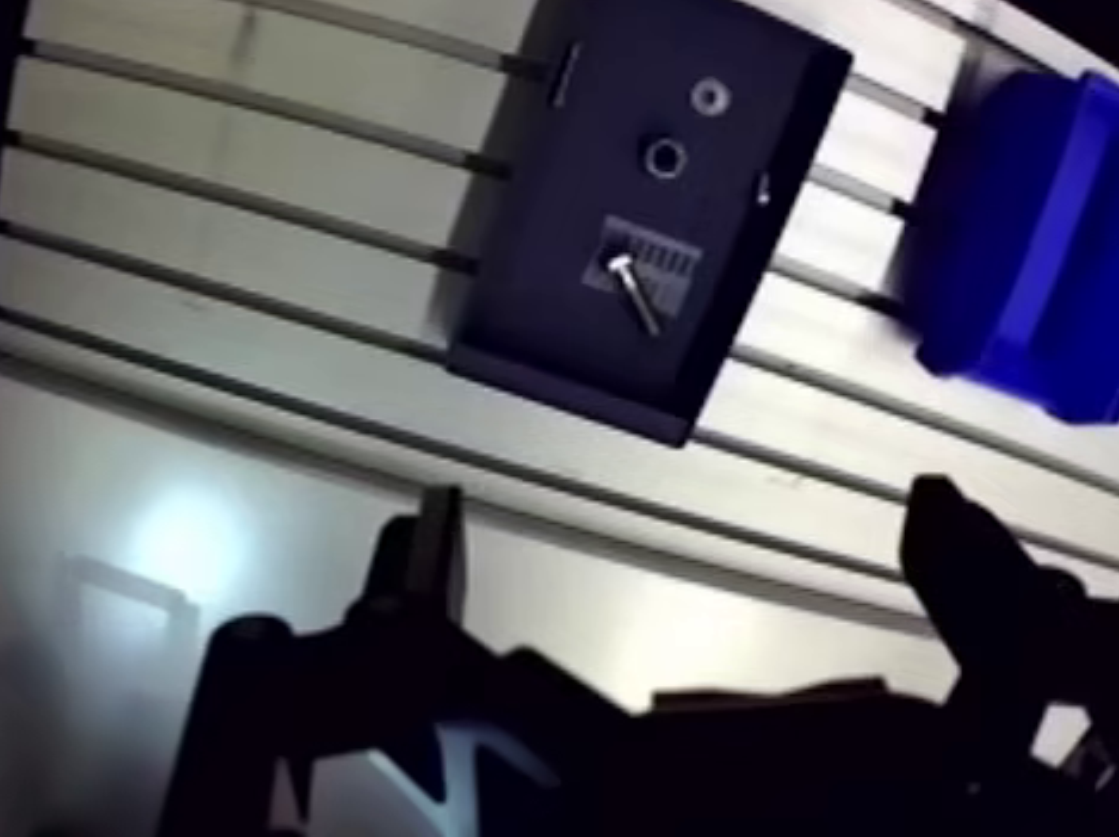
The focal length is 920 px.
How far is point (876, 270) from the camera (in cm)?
44.2
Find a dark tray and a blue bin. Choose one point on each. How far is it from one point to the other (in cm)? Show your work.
Dark tray: at (552, 339), depth ≈ 45.2 cm
Blue bin: at (1065, 244), depth ≈ 43.3 cm
Gap in the image plane ≈ 28.7 cm
Depth gap = 45.2 − 43.3 = 1.9 cm
Total distance = √(gap in the image plane² + depth gap²) = √(28.7² + 1.9²) = 28.8 cm
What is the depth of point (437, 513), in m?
0.154
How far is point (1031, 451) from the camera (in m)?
0.490
